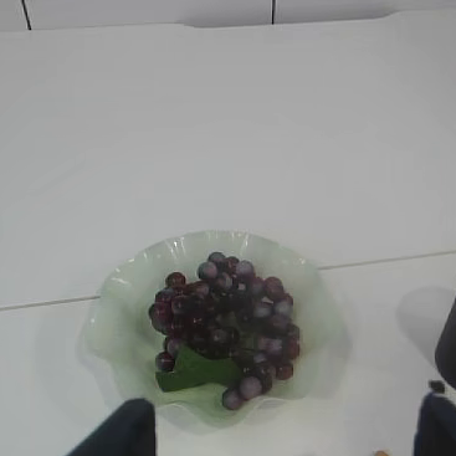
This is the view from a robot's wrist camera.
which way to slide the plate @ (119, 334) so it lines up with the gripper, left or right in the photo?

Right

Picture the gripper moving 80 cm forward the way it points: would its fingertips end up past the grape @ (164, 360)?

Yes

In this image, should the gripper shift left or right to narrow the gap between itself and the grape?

Left

